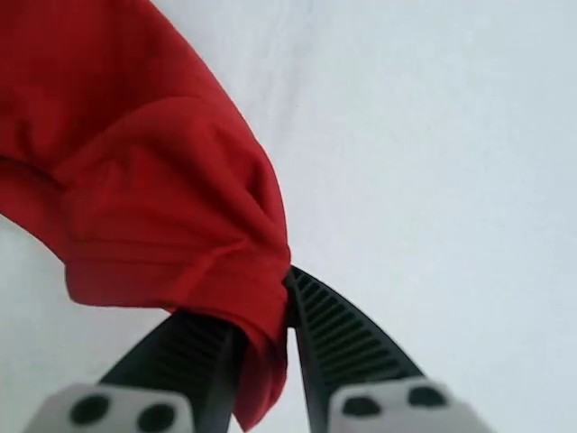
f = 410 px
more remote of the spot at pixel (184, 333) and the spot at pixel (554, 401):
spot at pixel (554, 401)
more remote of the spot at pixel (105, 42) and the spot at pixel (405, 184):
spot at pixel (405, 184)
more remote of the spot at pixel (323, 264) and the spot at pixel (81, 135):
spot at pixel (323, 264)
depth reading for the spot at pixel (432, 133) (meters):
0.18
d(the spot at pixel (81, 135), the spot at pixel (405, 184)) (meters):
0.13
Euclidean distance the spot at pixel (323, 264) to the spot at pixel (105, 42) (meters):
0.13
